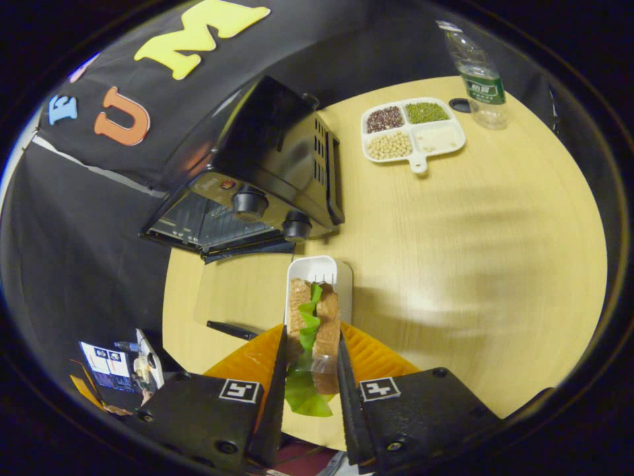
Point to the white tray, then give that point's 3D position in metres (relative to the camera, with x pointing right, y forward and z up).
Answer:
[319, 271], at (0.004, 0.272, -0.049)

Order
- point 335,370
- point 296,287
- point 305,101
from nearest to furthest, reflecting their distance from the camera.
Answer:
point 335,370, point 296,287, point 305,101

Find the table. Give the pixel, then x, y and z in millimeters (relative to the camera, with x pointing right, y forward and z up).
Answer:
(477, 264), at (171, 175, -31)

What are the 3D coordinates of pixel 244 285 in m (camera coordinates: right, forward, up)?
(-0.138, 0.383, -0.103)

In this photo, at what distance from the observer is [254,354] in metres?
0.094

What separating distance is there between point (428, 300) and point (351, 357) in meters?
0.145

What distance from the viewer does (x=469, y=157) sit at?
0.207m

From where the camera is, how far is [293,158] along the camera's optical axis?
0.227 meters

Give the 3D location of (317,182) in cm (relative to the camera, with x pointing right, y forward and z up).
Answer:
(0.2, 26.0, 7.9)

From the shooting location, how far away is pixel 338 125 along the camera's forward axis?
14.76 inches

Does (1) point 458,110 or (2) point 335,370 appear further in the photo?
(1) point 458,110

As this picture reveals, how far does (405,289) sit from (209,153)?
0.819ft

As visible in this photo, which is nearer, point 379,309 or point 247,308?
point 379,309

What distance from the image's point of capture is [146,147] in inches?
19.17

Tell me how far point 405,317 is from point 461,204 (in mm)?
159

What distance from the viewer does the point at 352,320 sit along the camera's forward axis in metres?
0.239

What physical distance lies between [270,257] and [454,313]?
0.296 meters

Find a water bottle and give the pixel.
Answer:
(474, 76)

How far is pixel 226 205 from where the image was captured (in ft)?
0.668

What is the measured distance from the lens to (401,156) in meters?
0.253

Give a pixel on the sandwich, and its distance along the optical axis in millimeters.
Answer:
(314, 330), 119 millimeters

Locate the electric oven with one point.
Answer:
(267, 178)
